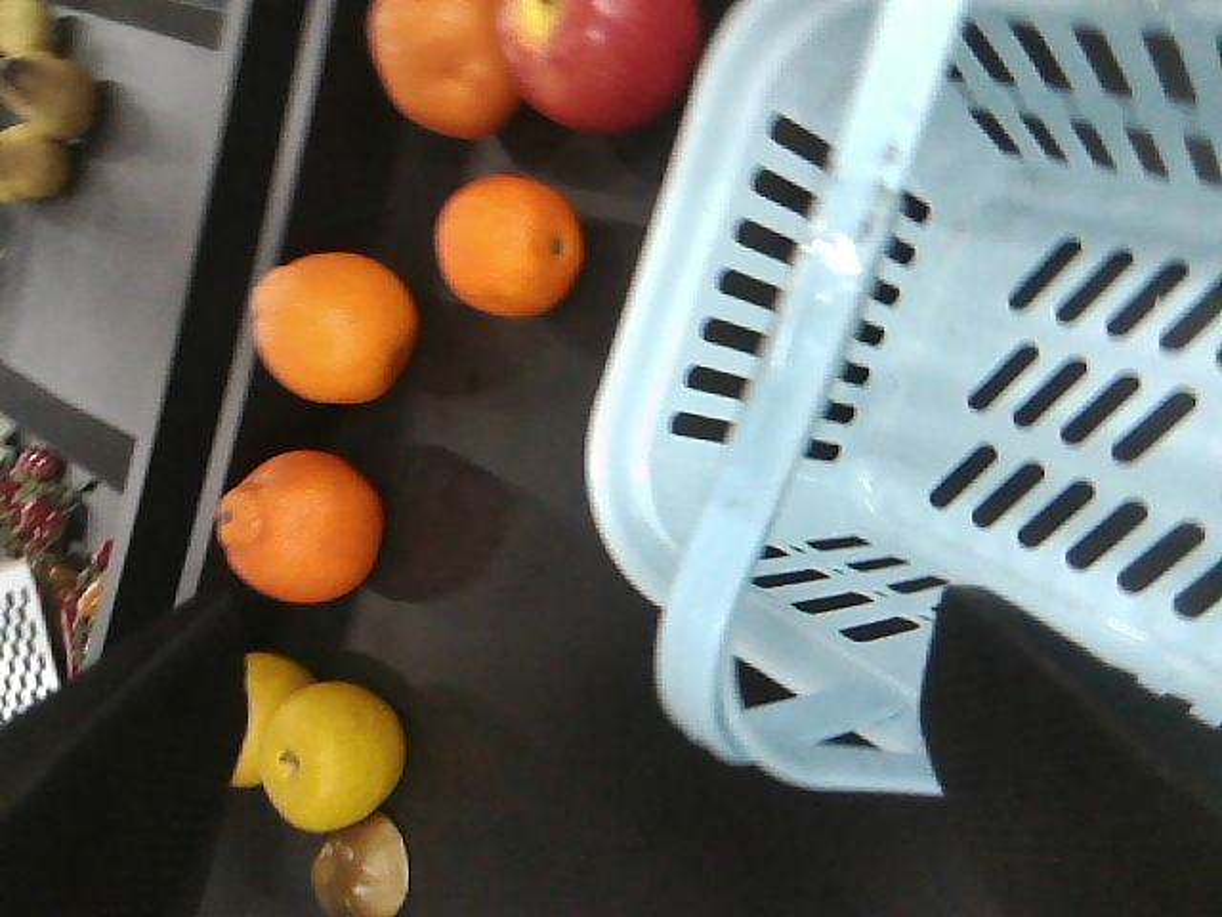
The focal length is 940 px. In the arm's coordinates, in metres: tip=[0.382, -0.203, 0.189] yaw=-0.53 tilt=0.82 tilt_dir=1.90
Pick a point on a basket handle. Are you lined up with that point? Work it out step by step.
Basket handle: at (745, 511)
Spot straight below the gripper: (750, 631)
Gap right in the picture: about 0.001 m
Gap up in the picture: about 0.019 m
Picture right, in the arm's axes = (cos(yaw), sin(yaw)) = (cos(-0.53), sin(-0.53)) = (0.863, -0.506)
Picture up, in the arm's axes = (-sin(yaw), cos(yaw)) = (0.506, 0.863)
Move = gap right * picture right + gap up * picture up = 0.001 * (0.863, -0.506) + 0.019 * (0.506, 0.863) = (0.010, 0.016) m
New position = tip + move = (0.382, -0.203) + (0.010, 0.016) = (0.392, -0.187) m
Distance to move = sqrt(0.010^2 + 0.016^2) = 0.019 m
Lined up (within 0.02 m)? 0.019 < 0.02, so yes
